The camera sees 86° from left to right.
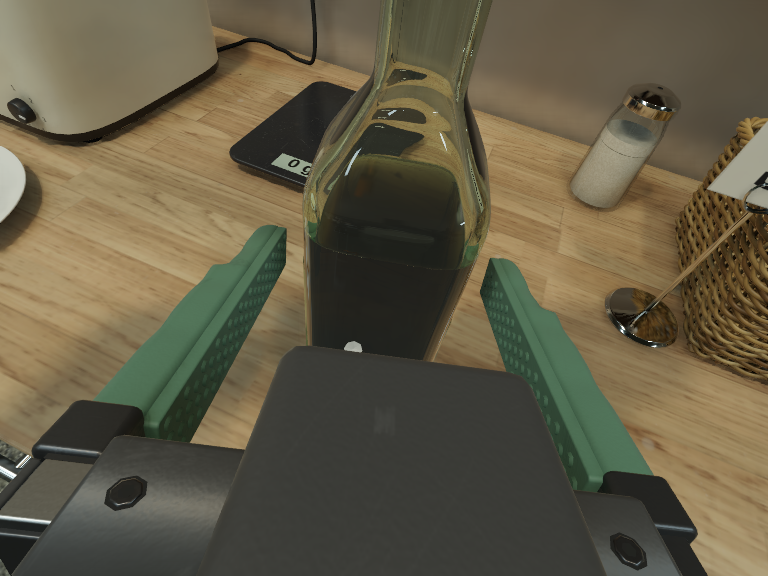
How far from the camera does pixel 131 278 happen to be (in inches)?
14.09

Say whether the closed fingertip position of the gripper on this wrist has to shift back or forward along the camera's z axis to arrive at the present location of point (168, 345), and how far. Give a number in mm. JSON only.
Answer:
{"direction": "back", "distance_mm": 75}

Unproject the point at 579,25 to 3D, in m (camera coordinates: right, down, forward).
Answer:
(0.239, -0.322, 0.506)

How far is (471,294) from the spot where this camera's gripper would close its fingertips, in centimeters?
24.1

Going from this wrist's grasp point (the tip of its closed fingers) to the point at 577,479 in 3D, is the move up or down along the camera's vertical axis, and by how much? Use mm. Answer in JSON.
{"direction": "down", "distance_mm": 50}

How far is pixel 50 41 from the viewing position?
384 millimetres

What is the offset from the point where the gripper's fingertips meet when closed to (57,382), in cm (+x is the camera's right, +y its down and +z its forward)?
(-23.4, 7.8, 12.6)

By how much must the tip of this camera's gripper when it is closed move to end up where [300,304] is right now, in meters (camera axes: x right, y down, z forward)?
(-0.074, 0.026, 0.194)

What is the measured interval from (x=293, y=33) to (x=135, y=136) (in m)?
0.318

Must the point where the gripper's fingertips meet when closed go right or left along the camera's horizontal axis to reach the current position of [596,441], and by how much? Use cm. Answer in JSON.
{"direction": "right", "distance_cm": 4.3}

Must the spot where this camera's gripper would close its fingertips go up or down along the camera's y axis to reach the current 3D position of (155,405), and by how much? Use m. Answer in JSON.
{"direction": "down", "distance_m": 0.034}

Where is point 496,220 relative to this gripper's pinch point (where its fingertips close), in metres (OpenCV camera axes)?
(0.126, -0.065, 0.299)

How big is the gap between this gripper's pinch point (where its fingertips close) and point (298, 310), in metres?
0.207

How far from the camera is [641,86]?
0.422m

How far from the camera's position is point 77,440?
67 millimetres

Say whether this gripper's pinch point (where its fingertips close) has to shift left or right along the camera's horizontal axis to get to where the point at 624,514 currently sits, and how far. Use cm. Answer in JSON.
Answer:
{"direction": "right", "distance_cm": 3.5}

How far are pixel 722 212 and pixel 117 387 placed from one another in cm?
49.1

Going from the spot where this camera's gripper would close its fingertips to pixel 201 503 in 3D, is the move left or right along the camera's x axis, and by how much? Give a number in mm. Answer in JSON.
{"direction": "left", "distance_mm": 25}

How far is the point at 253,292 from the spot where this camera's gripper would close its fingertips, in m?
0.061

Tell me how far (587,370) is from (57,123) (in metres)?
0.548
